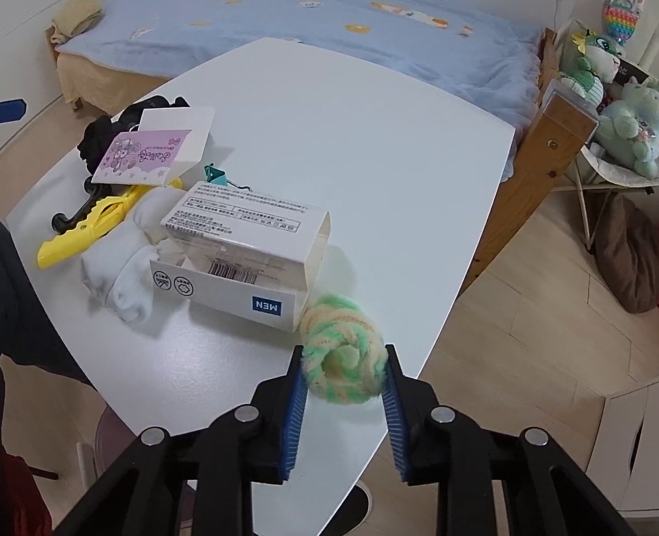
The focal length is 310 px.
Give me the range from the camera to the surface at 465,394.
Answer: I'd say 59.1 centimetres.
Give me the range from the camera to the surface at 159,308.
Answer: I'd say 14.5 centimetres.
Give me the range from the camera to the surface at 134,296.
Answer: I'd say 12.5 centimetres.
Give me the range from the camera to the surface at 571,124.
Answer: I'd say 23.0 centimetres.
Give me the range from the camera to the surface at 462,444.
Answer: I'd say 6.3 centimetres.
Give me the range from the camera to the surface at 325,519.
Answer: I'd say 10.1 centimetres.
